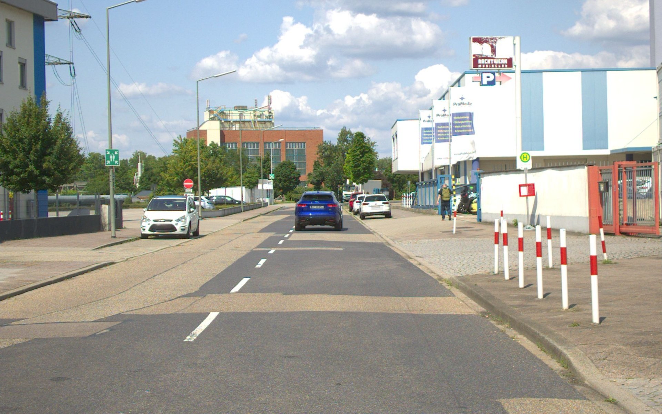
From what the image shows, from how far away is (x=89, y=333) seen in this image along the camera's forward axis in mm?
14113

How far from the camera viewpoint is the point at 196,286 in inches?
829

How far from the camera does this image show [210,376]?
34.1ft

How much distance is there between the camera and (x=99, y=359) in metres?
11.6

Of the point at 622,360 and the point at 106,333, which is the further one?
the point at 106,333

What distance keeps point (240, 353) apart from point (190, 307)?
18.1 feet

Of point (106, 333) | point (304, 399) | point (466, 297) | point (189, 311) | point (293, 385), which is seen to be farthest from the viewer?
point (466, 297)

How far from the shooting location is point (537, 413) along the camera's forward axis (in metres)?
8.83

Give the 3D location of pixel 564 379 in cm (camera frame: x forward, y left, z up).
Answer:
(1049, -209, -156)

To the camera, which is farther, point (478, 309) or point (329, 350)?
point (478, 309)

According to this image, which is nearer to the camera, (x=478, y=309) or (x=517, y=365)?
(x=517, y=365)

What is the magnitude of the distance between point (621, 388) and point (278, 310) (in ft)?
24.7

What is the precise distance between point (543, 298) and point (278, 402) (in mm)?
8263

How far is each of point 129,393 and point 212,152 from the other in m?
70.7

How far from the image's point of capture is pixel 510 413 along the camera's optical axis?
8742 millimetres

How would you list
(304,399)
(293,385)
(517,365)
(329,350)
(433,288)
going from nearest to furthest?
(304,399) < (293,385) < (517,365) < (329,350) < (433,288)

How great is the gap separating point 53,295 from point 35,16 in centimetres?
4828

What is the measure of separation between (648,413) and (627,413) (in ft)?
0.51

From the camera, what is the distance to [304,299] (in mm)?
18078

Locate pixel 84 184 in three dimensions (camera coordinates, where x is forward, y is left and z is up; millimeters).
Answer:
(50888, 10522, 795)

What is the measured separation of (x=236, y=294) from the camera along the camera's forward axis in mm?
19250

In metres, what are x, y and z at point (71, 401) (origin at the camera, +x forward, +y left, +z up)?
(9.28, 2.02, -1.55)

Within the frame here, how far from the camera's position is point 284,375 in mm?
10441
